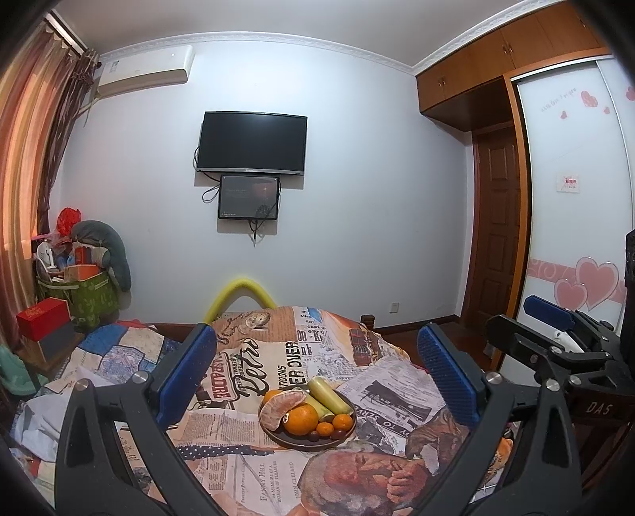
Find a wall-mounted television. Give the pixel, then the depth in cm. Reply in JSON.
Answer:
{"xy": [251, 143], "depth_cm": 145.2}

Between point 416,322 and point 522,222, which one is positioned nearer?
point 522,222

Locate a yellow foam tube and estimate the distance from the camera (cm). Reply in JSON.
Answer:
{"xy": [241, 283], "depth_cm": 160.5}

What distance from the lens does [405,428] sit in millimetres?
369

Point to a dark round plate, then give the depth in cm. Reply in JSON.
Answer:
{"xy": [295, 443], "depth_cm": 33.1}

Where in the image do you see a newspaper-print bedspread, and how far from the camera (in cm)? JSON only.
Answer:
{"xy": [274, 357], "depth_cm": 66.1}

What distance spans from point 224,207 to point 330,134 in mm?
930

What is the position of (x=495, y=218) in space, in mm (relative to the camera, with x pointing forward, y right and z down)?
(1796, 1631, -340)

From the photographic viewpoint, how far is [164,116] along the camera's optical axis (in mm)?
1295

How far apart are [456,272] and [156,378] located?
261.6 cm

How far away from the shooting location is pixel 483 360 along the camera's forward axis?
4.892 ft

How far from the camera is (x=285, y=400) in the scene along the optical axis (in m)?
0.380

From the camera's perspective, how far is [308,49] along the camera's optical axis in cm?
148.2

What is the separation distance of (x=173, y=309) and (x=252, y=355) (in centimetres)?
123.2

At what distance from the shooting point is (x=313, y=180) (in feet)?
5.512

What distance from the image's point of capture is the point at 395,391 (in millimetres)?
517

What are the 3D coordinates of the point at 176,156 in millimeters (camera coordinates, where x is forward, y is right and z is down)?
(1382, -988, -691)

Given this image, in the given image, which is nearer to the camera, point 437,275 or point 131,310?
point 131,310

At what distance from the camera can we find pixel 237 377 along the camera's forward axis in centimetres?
53.2

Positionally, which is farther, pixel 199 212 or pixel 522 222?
pixel 199 212

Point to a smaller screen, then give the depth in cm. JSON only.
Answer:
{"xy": [248, 197], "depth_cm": 149.9}

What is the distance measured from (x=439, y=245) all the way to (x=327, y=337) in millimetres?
1743
